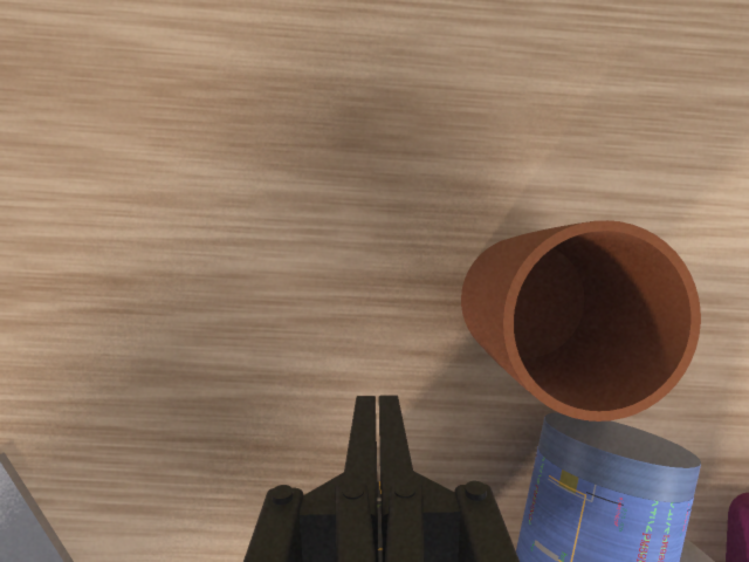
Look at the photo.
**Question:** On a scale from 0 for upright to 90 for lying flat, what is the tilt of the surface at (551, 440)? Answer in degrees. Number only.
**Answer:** 8

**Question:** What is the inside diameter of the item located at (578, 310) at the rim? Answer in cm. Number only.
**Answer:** 7

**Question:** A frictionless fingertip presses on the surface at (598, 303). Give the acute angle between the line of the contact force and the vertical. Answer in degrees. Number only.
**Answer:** 87

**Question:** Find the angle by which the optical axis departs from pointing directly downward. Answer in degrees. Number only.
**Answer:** 4

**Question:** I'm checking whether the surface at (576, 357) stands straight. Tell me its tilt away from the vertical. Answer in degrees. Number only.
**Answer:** 3

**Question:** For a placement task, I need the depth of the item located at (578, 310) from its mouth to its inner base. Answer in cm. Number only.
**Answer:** 8

